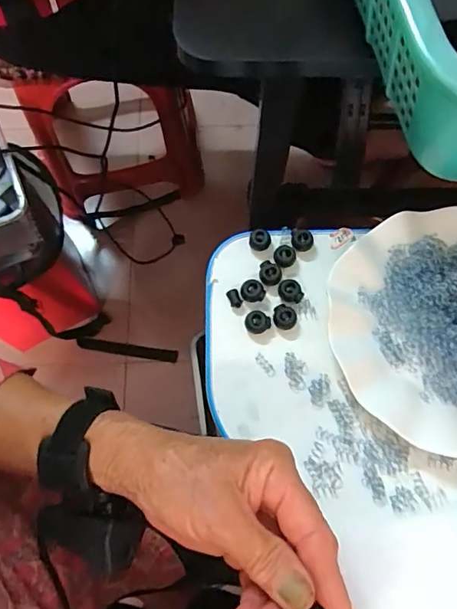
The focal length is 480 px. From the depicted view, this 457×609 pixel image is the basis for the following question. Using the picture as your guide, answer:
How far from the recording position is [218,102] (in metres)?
1.241

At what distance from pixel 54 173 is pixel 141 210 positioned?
21.1cm

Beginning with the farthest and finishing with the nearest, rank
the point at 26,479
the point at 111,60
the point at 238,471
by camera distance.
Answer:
the point at 111,60 → the point at 26,479 → the point at 238,471

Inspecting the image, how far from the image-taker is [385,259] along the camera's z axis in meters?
0.376

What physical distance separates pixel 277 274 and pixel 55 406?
0.185 metres

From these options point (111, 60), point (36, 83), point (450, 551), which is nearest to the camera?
point (450, 551)

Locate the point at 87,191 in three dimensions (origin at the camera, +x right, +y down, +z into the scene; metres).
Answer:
(-0.305, -0.247, 1.043)

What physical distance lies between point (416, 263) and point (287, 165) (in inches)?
8.50

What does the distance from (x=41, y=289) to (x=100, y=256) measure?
27.3 centimetres

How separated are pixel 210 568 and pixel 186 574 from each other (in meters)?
0.022

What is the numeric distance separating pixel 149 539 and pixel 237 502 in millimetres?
220

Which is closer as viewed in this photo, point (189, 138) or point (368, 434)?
point (368, 434)

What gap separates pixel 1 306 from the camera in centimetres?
88.8

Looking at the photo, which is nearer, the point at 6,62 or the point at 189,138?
the point at 6,62

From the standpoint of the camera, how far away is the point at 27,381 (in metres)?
0.331

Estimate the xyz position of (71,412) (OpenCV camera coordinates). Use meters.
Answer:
(-0.099, 0.068, 0.306)

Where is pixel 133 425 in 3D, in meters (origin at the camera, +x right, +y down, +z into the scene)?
(-0.057, 0.072, 0.288)

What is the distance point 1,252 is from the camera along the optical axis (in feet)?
2.350

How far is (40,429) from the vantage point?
305mm

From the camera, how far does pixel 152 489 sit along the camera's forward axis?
265mm

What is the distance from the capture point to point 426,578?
0.310 m

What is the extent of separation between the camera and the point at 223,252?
0.396 metres

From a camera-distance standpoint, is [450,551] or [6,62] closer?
[450,551]
